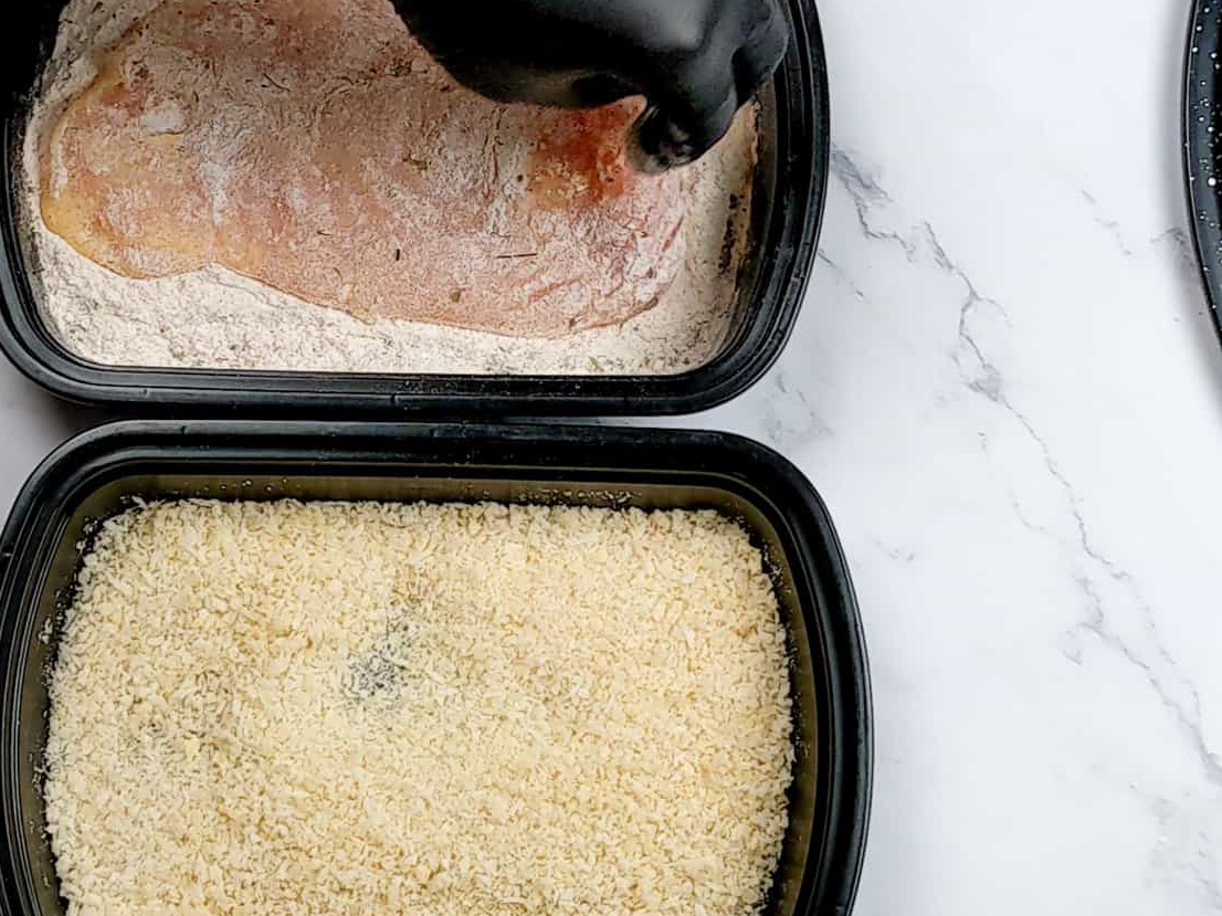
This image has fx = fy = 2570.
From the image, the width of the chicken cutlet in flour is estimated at 0.081 meters.
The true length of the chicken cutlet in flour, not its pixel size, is 0.164 meters.
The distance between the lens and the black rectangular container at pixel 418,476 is 0.650 meters.
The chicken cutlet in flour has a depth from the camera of 0.677 meters.
